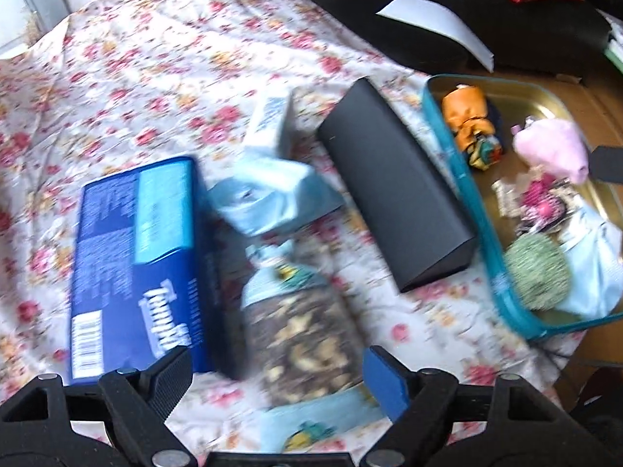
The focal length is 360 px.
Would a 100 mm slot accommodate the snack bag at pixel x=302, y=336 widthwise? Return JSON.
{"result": true}
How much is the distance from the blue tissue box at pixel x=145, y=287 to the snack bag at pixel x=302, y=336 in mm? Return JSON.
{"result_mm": 91}
